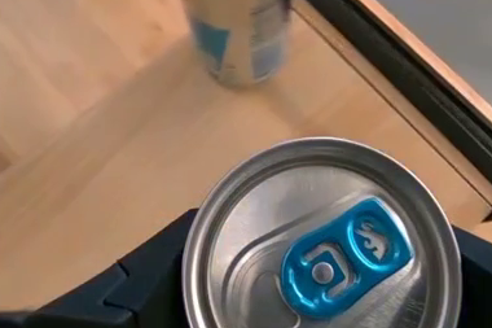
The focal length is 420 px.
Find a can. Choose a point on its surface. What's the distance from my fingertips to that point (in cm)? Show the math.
Where the fingertips would meet: at (319, 225), depth ≈ 10.9 cm
Can: at (320, 265), depth ≈ 7.6 cm
Forward = object depth − fingertip depth = 7.6 − 10.9 = -3.3 cm
Right of the fingertips ≈ -0.3 cm
Down from the fingertips ≈ 0.2 cm
Total distance = √(forward² + right² + down²) = √((-3.3)² + (-0.3)² + 0.2²) = 3.3 cm
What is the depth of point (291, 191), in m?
0.083
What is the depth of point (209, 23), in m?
0.184
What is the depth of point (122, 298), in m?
0.061
